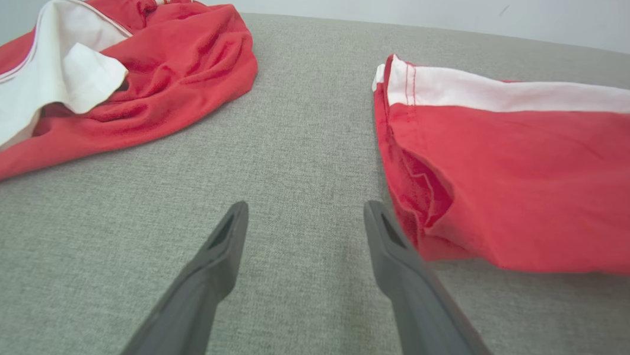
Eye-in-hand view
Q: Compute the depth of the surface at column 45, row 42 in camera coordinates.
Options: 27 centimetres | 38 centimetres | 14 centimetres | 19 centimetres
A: 19 centimetres
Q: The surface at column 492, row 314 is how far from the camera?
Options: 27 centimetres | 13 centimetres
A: 13 centimetres
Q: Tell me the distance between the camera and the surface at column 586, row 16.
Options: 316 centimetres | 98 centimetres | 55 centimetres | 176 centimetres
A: 55 centimetres
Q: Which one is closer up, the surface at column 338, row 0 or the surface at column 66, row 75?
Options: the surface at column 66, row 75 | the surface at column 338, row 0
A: the surface at column 66, row 75
